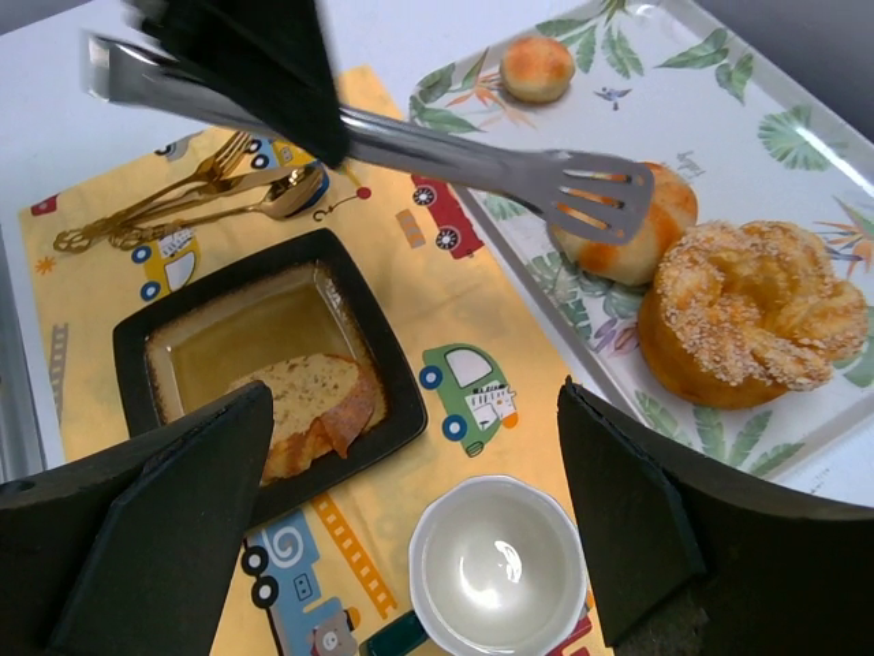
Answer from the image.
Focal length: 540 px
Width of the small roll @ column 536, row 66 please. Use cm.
6.6 centimetres
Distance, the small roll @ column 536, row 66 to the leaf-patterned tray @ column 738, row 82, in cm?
19.4 centimetres
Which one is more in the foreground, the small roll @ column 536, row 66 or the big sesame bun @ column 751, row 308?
the big sesame bun
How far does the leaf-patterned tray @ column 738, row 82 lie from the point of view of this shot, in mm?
494 millimetres
